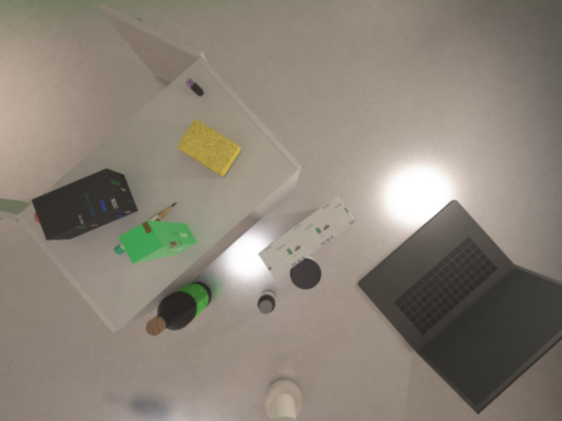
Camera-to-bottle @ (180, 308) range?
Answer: 69.6 centimeters
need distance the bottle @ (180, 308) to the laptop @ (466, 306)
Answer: 71.8 centimeters
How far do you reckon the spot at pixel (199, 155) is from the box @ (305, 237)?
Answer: 24.1 centimeters
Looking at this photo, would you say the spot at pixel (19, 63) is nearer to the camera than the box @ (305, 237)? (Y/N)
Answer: N
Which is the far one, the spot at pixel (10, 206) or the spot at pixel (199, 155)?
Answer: The spot at pixel (10, 206)
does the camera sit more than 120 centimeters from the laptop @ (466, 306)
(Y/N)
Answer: N
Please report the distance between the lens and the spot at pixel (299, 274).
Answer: 80.2 centimeters
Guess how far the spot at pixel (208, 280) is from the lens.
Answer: 91.3 centimeters
